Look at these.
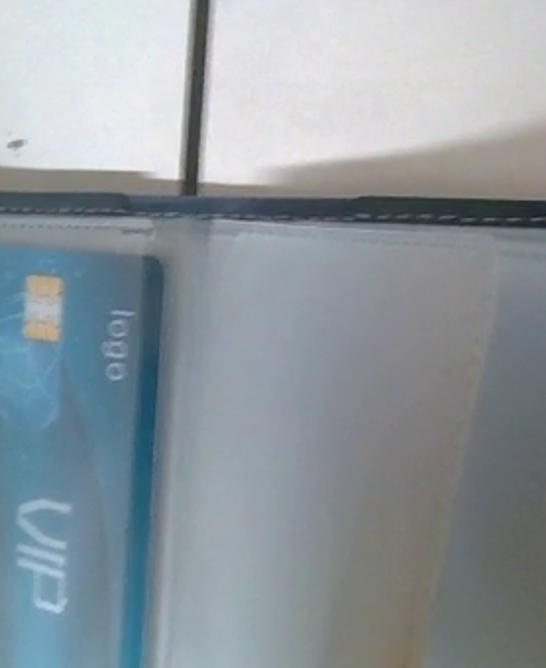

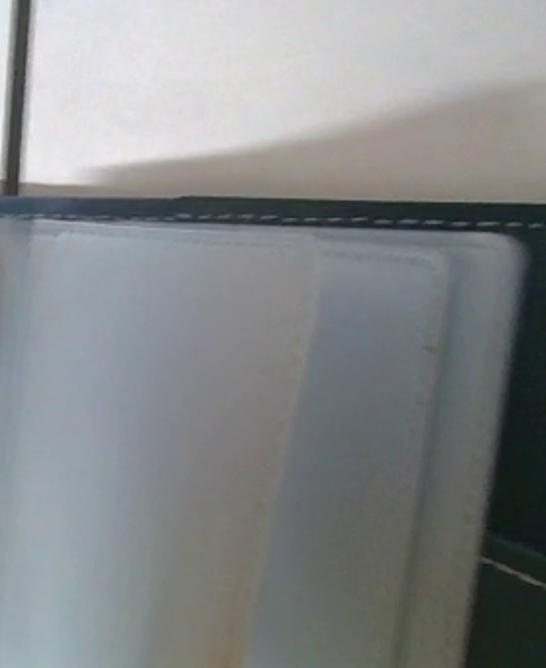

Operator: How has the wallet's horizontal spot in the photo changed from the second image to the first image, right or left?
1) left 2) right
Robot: 2
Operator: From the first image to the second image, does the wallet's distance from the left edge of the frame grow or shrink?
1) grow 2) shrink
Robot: 2
